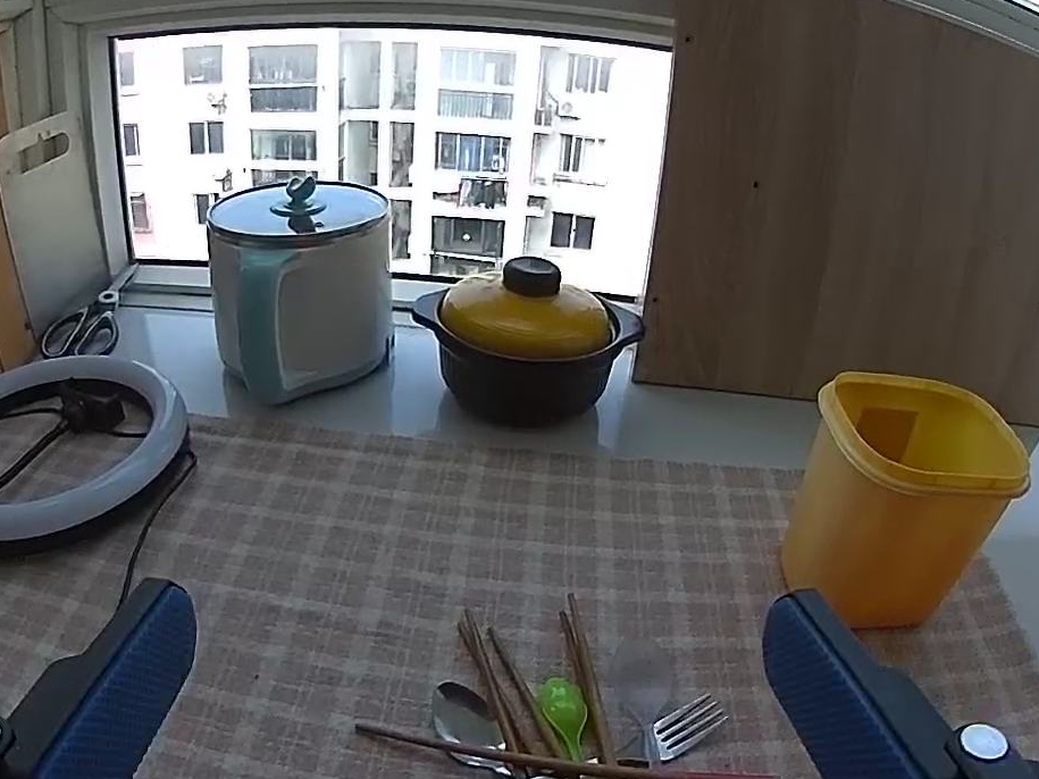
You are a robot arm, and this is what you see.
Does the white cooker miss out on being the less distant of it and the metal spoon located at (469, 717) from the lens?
yes
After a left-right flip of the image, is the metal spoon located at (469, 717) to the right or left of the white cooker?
left
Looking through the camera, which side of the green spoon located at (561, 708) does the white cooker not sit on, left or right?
right
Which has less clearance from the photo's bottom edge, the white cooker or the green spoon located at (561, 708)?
the green spoon
